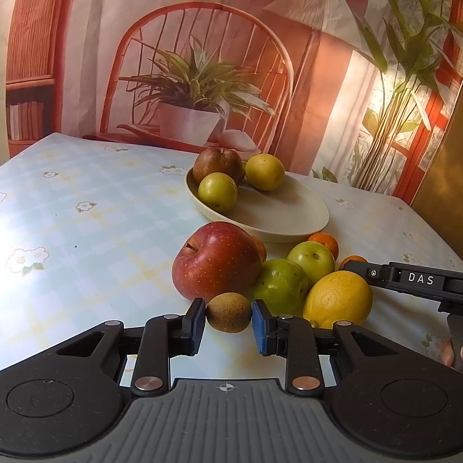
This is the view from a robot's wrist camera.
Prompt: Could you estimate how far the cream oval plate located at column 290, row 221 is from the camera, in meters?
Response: 0.343 meters

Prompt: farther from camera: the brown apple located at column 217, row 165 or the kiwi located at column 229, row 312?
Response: the brown apple

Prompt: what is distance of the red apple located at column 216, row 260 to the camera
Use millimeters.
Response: 180 millimeters

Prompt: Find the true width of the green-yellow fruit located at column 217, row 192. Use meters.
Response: 0.048 meters

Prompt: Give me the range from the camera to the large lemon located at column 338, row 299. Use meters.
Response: 0.188 meters

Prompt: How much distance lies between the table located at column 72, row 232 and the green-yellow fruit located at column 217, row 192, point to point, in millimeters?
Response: 164 millimeters

